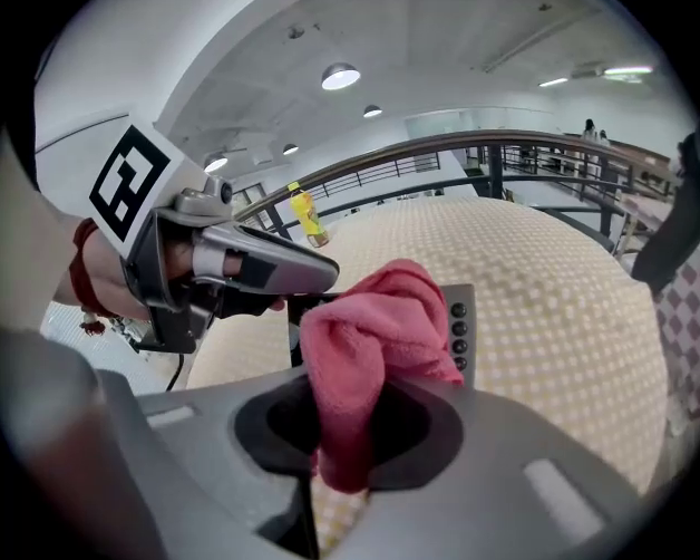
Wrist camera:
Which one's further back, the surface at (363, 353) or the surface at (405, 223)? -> As for the surface at (363, 353) and the surface at (405, 223), the farther away is the surface at (405, 223).
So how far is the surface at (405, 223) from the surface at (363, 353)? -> The Euclidean distance from the surface at (405, 223) to the surface at (363, 353) measures 48.0 cm.
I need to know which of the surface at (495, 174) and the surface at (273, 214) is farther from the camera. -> In terms of distance to the camera, between the surface at (495, 174) and the surface at (273, 214) the larger belongs to the surface at (273, 214).
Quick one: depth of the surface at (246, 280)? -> The surface at (246, 280) sits 10.5 cm from the camera.
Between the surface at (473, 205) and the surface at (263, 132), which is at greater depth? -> Of the two, the surface at (473, 205) and the surface at (263, 132), the farther is the surface at (263, 132).
